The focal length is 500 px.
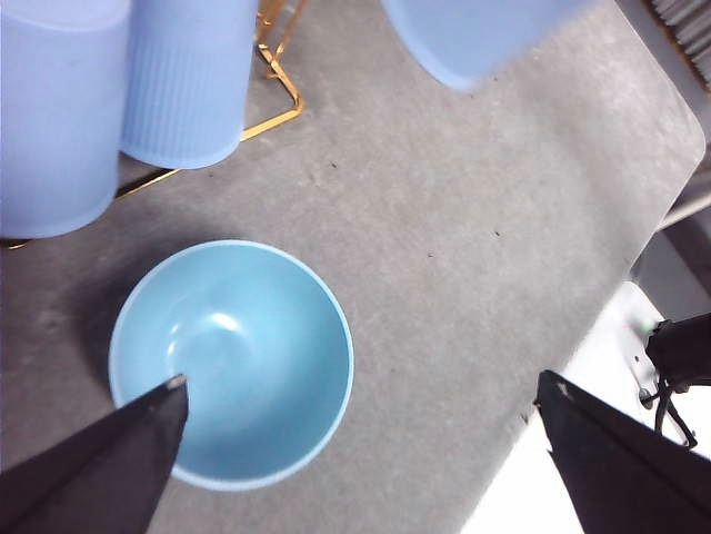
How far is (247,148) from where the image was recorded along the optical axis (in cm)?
35.7

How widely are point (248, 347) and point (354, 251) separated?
0.374ft

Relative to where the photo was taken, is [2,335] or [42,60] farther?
[2,335]

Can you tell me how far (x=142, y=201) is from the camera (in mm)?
308

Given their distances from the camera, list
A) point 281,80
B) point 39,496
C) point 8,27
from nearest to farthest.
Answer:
point 39,496, point 8,27, point 281,80

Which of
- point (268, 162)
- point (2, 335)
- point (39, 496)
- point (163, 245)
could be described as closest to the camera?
point (39, 496)

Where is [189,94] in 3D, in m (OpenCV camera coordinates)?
(-0.082, -0.082, 0.239)

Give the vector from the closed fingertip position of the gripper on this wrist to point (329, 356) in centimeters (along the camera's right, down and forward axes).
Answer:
(-2.0, 2.0, 15.8)

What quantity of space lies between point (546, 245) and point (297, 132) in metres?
0.260

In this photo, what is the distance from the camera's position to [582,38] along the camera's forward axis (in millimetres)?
668

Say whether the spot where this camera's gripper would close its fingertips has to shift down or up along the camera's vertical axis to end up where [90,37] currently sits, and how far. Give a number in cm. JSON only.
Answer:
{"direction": "up", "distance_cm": 10.7}

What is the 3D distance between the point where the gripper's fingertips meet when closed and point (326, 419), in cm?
14.9

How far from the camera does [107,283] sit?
11.13 inches

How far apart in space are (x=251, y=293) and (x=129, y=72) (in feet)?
0.416

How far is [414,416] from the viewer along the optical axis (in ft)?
1.148

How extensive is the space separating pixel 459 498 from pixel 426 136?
296 mm

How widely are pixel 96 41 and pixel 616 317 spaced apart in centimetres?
48.4

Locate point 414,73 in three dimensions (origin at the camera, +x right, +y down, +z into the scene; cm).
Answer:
(4.8, -18.2, 47.5)

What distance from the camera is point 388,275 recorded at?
380 mm

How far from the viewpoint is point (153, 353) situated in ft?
0.857

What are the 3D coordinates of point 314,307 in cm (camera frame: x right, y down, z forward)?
(-2.8, 2.3, 28.5)

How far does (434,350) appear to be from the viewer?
378 mm

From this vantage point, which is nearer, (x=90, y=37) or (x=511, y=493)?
(x=90, y=37)

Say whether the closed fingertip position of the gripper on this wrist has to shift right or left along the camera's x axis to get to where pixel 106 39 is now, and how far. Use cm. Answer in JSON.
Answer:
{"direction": "left", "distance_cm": 9.1}

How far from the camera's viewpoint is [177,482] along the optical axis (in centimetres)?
26.6

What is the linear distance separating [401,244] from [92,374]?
229 millimetres

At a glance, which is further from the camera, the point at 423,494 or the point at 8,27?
the point at 423,494
